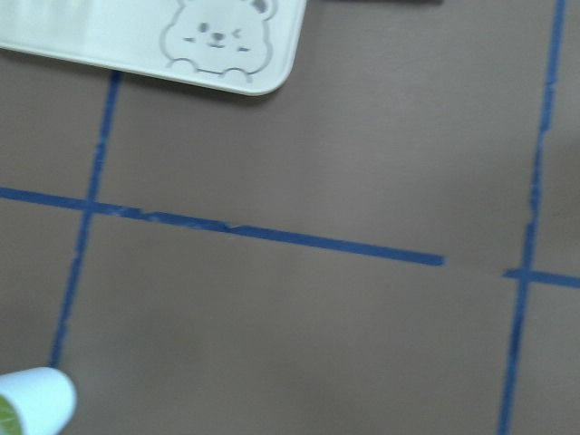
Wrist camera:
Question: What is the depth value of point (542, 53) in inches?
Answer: 15.4 inches

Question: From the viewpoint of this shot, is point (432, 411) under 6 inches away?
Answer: No

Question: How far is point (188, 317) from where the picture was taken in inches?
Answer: 14.5 inches

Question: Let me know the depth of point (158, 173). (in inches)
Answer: 15.0 inches

